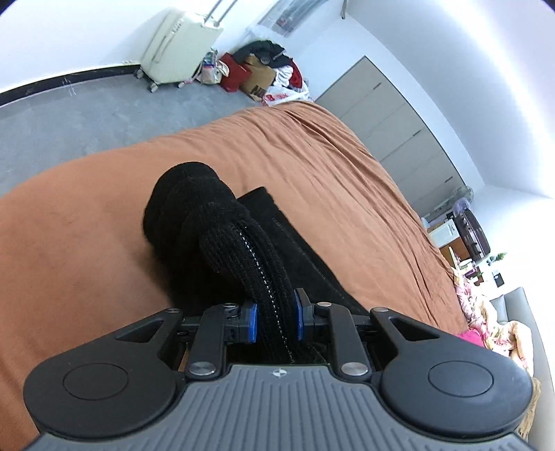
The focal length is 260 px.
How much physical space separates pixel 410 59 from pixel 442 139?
3.506 feet

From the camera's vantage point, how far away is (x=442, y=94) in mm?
2228

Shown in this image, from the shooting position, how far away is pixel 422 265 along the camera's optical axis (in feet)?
3.036

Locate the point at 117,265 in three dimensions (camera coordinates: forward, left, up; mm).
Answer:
(212, 155, -34)

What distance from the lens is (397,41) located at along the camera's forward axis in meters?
2.111

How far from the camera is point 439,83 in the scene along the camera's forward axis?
2127 mm

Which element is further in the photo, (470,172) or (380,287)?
(470,172)

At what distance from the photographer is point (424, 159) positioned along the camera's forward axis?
2811mm

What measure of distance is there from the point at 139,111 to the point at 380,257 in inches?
50.90

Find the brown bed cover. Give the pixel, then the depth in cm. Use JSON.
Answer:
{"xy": [312, 156], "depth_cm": 68.1}

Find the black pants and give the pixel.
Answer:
(215, 236)

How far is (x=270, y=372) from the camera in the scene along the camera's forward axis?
0.059 m

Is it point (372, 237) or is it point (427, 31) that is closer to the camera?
point (372, 237)

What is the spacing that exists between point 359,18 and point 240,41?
168.8 centimetres

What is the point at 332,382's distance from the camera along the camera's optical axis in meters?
0.055

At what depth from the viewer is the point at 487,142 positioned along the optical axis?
208.2 centimetres

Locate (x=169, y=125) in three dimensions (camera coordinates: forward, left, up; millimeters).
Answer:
(1215, 581, 559)

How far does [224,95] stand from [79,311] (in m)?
1.977
